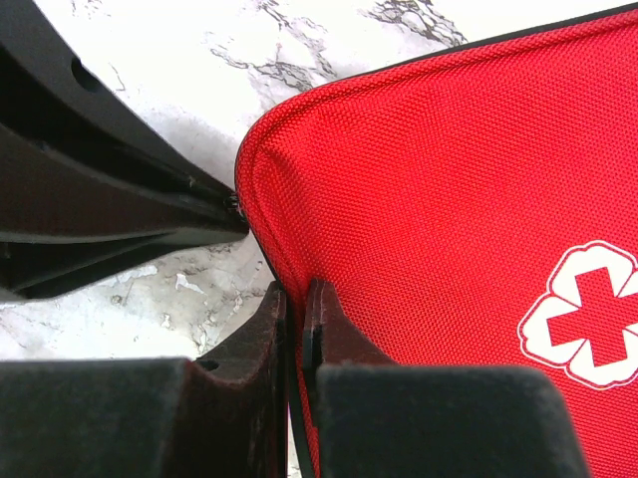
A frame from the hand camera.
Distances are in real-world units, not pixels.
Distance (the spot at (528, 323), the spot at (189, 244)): 14 cm
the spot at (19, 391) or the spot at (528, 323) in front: The spot at (19, 391)
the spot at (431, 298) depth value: 15 cm
